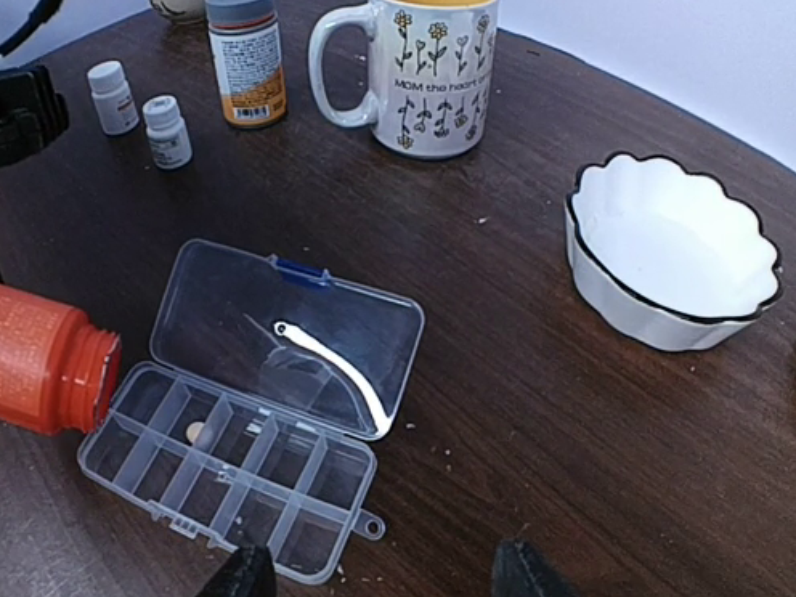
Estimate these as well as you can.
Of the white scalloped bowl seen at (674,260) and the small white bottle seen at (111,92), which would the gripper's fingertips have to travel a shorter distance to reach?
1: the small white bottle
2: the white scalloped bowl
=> 2: the white scalloped bowl
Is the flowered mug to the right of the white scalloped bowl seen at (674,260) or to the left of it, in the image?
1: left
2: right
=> 1: left
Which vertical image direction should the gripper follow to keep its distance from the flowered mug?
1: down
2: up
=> 1: down
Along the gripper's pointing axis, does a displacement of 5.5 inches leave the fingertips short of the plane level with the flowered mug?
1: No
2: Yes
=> 2: Yes
